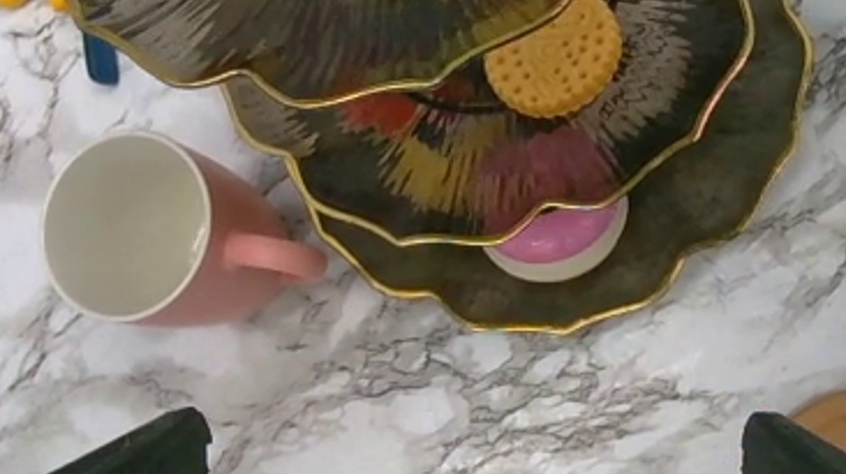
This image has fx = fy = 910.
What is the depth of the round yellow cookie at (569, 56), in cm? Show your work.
Actual size ~ 4.6 cm
Edge pixels: (505, 102), (616, 23)
Size in the image = sqrt((616 - 505)**2 + (102 - 23)**2) = 136 px
Distance = focal length * actual size / size in the image = 910 * 4.6 / 136 = 30.8 cm
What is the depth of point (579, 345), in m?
0.44
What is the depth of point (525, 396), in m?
0.44
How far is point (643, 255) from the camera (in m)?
0.40
